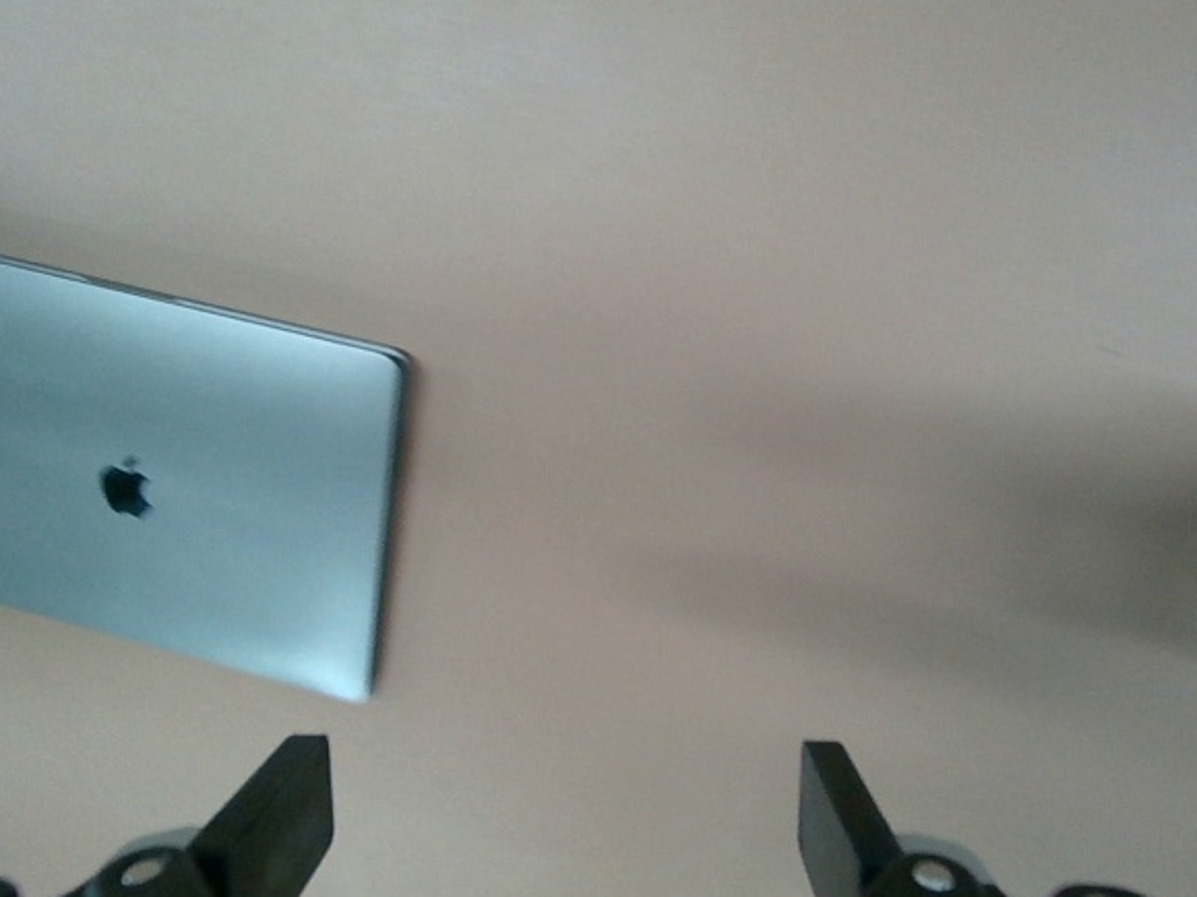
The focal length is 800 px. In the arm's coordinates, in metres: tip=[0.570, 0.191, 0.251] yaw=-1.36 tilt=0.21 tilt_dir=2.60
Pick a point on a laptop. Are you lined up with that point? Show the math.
Laptop: at (168, 486)
Spot straight below the gripper: (671, 449)
Offset right in the picture: about -0.278 m
Offset up in the picture: about -0.024 m
Picture right, in the arm's axes = (cos(yaw), sin(yaw)) = (cos(-1.36), sin(-1.36)) = (0.209, -0.978)
Picture up, in the arm's axes = (-sin(yaw), cos(yaw)) = (0.978, 0.209)
Move = offset right * picture right + offset up * picture up = -0.278 * (0.209, -0.978) + (-0.024) * (0.978, 0.209) = (-0.082, 0.267) m
New position = tip + move = (0.570, 0.191) + (-0.082, 0.267) = (0.488, 0.458) m
Length of the move = sqrt((-0.082)^2 + 0.267^2) = 0.279 m
Lined up (within 0.02 m)? 0.279 >= 0.02, so no
